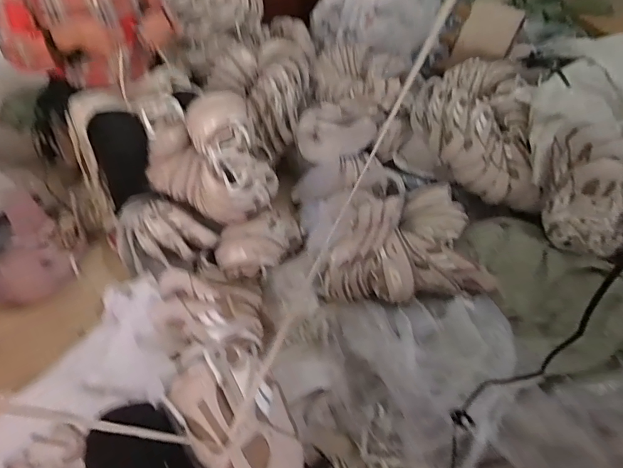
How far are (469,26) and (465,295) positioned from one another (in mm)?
1137

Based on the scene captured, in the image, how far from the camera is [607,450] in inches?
29.50

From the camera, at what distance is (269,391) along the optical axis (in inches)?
22.23

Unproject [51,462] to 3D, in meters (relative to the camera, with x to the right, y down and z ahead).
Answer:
(-0.403, 0.354, 0.643)

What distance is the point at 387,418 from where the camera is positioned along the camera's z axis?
2.842 feet

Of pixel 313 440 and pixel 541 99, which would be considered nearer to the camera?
pixel 313 440

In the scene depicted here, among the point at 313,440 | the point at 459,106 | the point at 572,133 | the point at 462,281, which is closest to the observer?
the point at 313,440

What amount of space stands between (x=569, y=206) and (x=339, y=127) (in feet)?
2.17

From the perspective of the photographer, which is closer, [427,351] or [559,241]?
[427,351]

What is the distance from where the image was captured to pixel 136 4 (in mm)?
1153

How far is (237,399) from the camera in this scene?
1.721ft

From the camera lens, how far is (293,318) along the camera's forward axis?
1046mm

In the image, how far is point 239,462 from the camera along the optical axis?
471 millimetres

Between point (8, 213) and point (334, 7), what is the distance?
1.64 meters

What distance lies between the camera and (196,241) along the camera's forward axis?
3.558 ft

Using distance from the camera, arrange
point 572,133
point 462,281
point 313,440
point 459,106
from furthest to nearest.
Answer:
point 459,106, point 572,133, point 462,281, point 313,440

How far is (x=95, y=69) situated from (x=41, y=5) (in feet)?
0.60

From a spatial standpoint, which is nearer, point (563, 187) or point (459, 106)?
point (563, 187)

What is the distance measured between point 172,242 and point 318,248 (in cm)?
39.2

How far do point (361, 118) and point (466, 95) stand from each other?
0.34 m

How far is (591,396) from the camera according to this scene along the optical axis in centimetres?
79.4

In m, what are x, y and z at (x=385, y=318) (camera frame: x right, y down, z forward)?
(0.167, 0.191, 0.942)

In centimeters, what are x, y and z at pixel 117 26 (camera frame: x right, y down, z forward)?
(-51.1, -54.5, 109.3)
